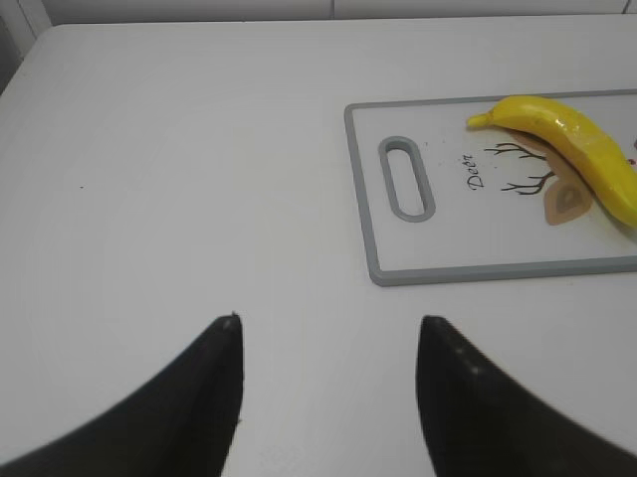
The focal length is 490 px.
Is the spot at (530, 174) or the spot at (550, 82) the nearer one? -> the spot at (530, 174)
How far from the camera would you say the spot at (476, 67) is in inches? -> 22.9 in
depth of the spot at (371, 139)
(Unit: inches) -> 19.6 in
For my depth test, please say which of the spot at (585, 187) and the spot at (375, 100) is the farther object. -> the spot at (375, 100)
